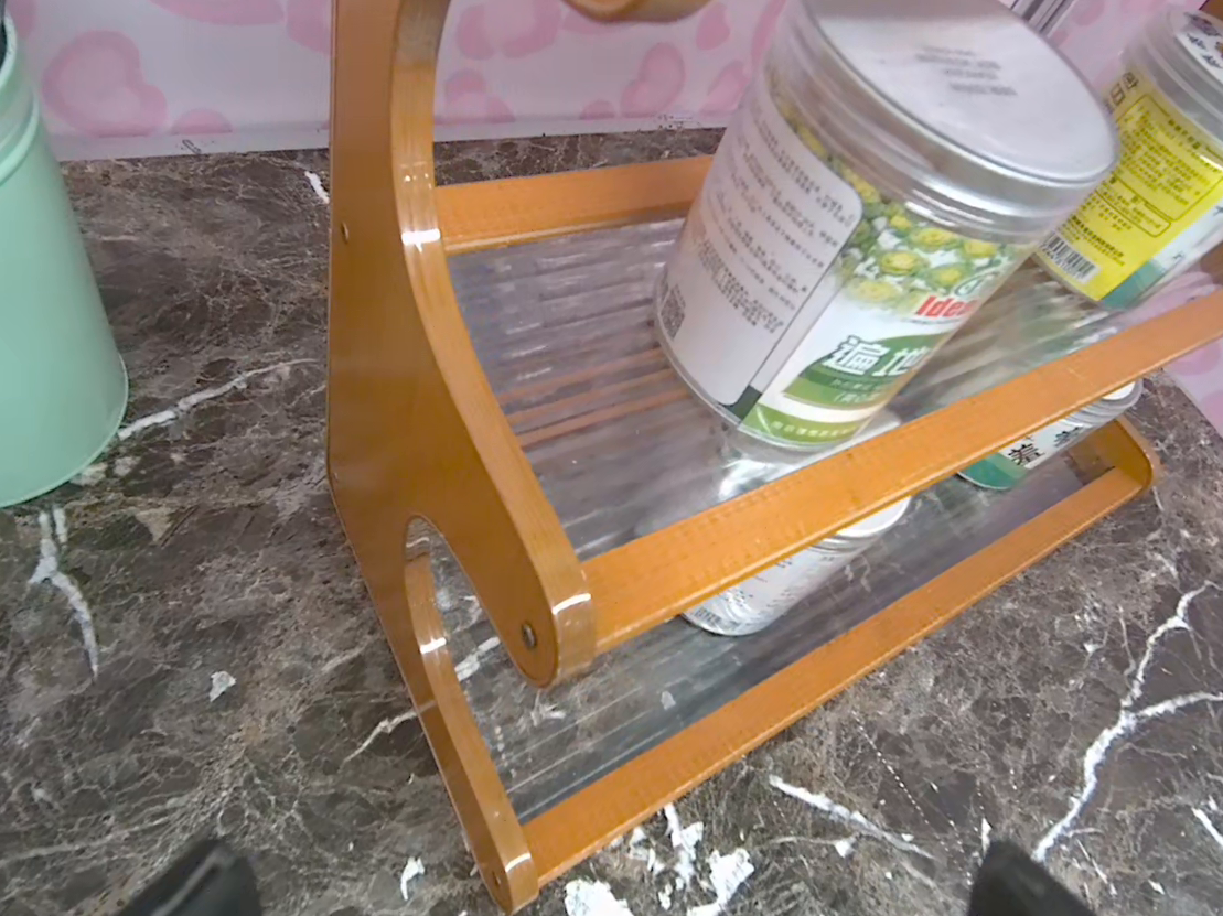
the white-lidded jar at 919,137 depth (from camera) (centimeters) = 15.4
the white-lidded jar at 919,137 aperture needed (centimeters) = 7.5
